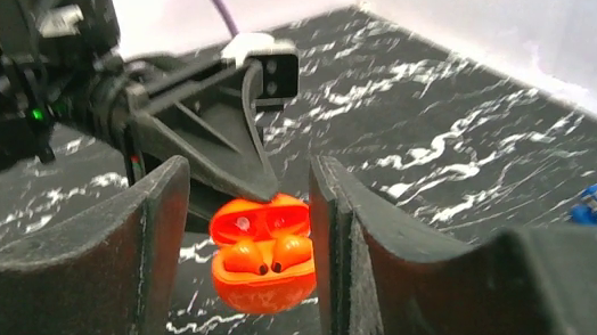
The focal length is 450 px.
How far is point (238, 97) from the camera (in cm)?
26.7
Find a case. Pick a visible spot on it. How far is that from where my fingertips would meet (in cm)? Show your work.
Where the fingertips would meet: pixel (248, 163), depth: about 14.9 cm
Case: pixel (261, 222), depth: about 20.6 cm
Ahead = object depth - fingertip depth = 20.6 - 14.9 = 5.7 cm
Right of the fingertips: about 0.3 cm
Down from the fingertips: about 3.4 cm
Distance = sqrt(ahead^2 + right^2 + down^2) = sqrt(5.7^2 + 0.3^2 + 3.4^2) = 6.6 cm
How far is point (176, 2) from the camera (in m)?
0.706
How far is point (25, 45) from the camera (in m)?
0.273
